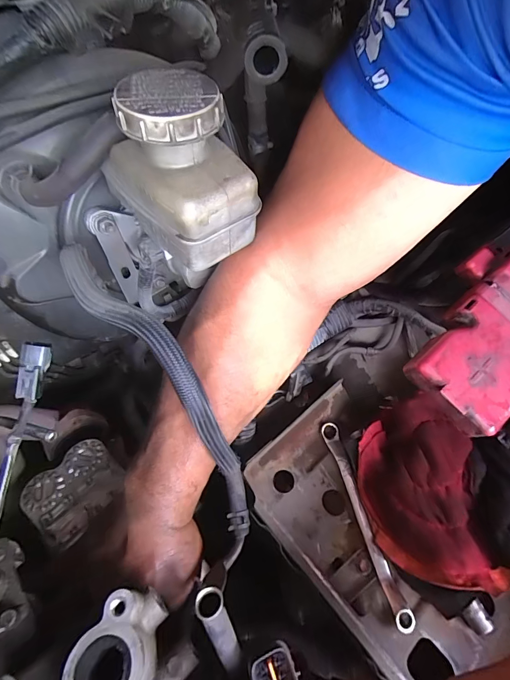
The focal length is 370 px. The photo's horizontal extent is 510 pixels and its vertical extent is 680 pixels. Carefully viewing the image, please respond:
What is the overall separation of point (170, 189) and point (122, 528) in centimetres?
25.6

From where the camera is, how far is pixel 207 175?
201mm

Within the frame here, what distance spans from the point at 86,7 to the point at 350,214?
0.622ft

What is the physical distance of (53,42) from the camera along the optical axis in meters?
0.198

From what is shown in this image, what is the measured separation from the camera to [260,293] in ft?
0.800

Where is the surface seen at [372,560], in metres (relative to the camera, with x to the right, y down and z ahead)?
(0.100, 0.185, 0.323)

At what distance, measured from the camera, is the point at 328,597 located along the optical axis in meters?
0.307

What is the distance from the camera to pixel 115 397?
529 mm

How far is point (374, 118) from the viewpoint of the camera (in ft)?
0.577

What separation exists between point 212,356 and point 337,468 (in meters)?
0.181

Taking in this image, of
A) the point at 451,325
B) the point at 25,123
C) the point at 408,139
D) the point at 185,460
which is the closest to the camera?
the point at 408,139

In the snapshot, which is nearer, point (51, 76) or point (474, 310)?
point (474, 310)

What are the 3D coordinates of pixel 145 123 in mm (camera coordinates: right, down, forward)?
(-53, -106, 174)

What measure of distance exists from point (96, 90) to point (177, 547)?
1.108ft

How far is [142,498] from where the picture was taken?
0.977 ft

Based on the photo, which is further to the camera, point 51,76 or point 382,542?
point 382,542

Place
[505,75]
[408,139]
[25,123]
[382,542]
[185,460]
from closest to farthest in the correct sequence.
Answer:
[505,75], [408,139], [25,123], [185,460], [382,542]

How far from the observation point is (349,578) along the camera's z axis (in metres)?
0.320

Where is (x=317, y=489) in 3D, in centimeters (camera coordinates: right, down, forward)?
(5.8, 13.6, 34.8)

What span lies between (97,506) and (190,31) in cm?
43.3

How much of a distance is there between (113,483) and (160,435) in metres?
0.139

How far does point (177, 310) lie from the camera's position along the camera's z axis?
331mm
